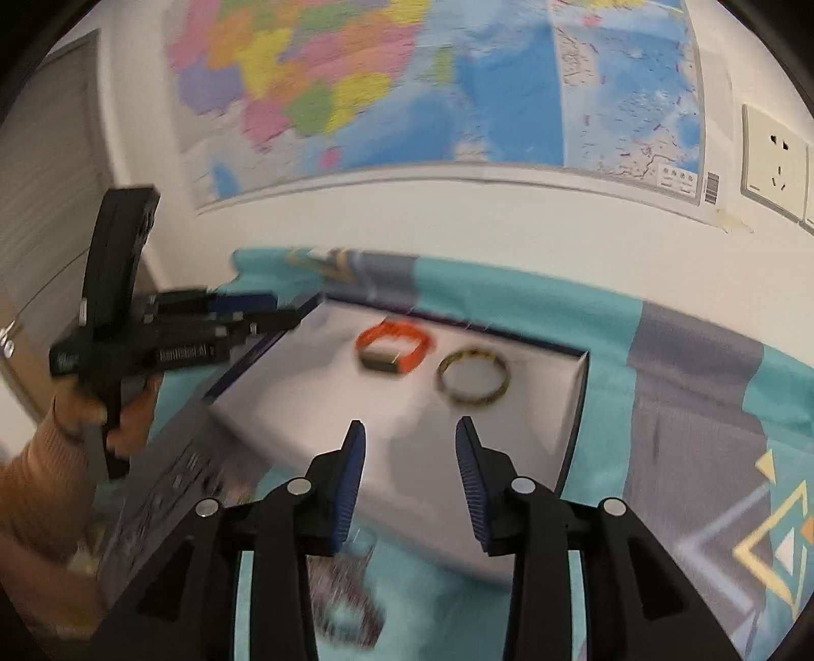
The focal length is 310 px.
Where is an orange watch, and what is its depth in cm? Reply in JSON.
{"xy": [394, 363], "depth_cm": 26.5}
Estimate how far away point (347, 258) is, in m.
0.404
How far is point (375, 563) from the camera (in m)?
0.162
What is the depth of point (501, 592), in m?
0.135
